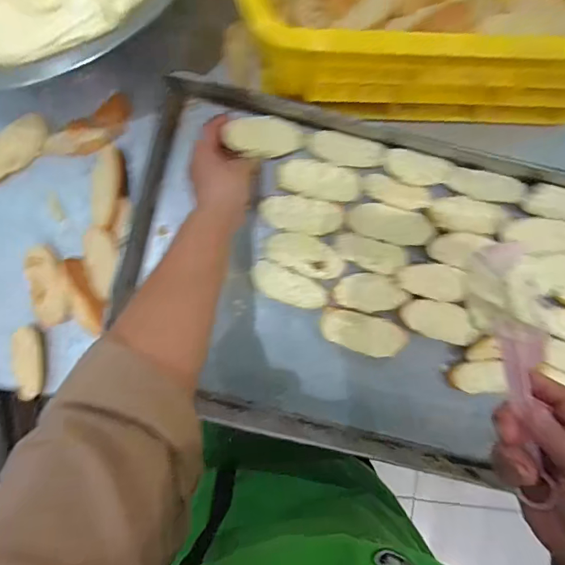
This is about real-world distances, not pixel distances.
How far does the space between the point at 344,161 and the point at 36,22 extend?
0.328 metres

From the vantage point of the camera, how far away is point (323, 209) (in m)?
0.507

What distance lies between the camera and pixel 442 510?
1.113 metres

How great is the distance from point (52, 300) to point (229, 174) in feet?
0.890

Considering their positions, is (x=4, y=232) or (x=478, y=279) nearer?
(x=478, y=279)

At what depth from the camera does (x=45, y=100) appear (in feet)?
1.685

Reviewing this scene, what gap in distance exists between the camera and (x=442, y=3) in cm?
45.3

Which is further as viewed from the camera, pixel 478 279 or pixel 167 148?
pixel 167 148

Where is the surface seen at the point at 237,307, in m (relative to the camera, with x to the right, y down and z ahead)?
(-0.056, 0.030, 0.527)

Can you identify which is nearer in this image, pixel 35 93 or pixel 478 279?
pixel 478 279

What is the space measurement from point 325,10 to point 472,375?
1.521 feet

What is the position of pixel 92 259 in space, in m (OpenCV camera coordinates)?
(-0.224, -0.028, 0.499)

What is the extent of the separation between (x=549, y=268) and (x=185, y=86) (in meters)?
0.478

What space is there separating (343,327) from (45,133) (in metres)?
0.431

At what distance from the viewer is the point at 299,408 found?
0.532 metres

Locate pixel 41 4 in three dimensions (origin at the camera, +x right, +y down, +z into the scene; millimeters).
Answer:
(-199, -230, 344)

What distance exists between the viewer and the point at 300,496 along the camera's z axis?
1.725 feet

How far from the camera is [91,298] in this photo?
506 millimetres

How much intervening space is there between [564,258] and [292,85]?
38.1 cm

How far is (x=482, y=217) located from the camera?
515mm

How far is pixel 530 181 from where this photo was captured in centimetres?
51.3
